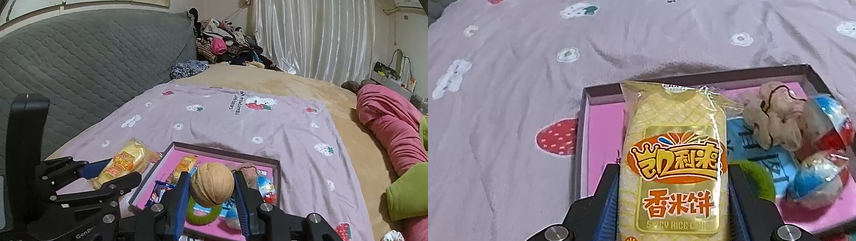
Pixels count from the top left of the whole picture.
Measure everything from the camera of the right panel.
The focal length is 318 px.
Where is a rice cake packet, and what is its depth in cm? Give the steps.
Pixel: (674, 191)
Endpoints: (619, 186), (727, 194)
Size in the image = sqrt((727 - 619)^2 + (194 - 186)^2) = 108 px
Actual size ≈ 3.7 cm
Distance = focal length * actual size / size in the image = 318 * 3.7 / 108 = 10.9 cm
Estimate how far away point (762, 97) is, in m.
0.341
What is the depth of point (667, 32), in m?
0.506
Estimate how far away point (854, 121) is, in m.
0.368
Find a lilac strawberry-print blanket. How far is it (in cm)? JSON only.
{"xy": [629, 26], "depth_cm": 52.2}
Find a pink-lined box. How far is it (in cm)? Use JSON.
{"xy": [848, 202], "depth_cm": 28.5}
